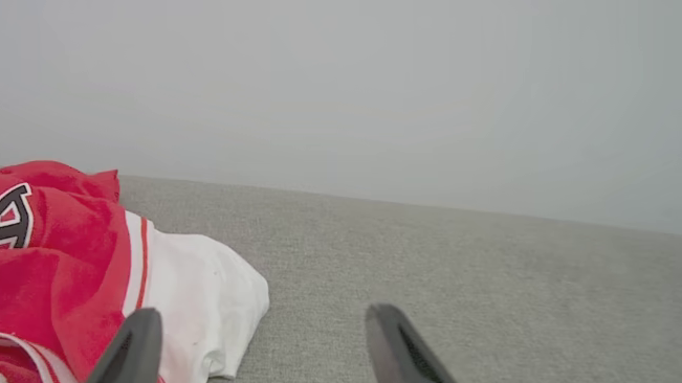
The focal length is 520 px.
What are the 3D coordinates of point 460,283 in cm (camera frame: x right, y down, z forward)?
(7.6, 6.0, 34.4)

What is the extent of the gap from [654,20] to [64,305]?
2.114 feet

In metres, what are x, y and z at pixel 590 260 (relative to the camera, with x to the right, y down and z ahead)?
(0.176, 0.050, 0.391)

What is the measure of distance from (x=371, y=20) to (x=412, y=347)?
490mm

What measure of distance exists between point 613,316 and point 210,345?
25.4 cm

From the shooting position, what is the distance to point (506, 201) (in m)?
0.668

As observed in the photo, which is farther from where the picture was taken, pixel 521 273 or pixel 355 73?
pixel 355 73

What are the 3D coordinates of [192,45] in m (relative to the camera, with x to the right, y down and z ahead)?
(-0.145, -0.142, 0.505)

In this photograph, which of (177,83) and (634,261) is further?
(177,83)

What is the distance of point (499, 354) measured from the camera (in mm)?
292

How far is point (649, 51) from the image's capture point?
62.4cm

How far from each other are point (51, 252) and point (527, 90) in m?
0.527

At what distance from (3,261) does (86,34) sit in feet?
1.084

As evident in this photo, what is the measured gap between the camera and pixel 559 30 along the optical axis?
58.9 centimetres

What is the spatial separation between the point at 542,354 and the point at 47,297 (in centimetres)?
26.2

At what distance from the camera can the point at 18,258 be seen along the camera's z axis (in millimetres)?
221

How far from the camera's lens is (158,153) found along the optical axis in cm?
54.0

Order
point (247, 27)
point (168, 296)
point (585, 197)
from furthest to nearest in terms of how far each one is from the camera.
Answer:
point (585, 197)
point (247, 27)
point (168, 296)

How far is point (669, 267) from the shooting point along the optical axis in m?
0.396

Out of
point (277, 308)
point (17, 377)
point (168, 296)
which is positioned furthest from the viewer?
point (277, 308)

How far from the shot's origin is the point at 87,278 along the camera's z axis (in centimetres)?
22.7

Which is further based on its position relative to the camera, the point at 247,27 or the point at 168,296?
the point at 247,27

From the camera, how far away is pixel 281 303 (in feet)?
0.973
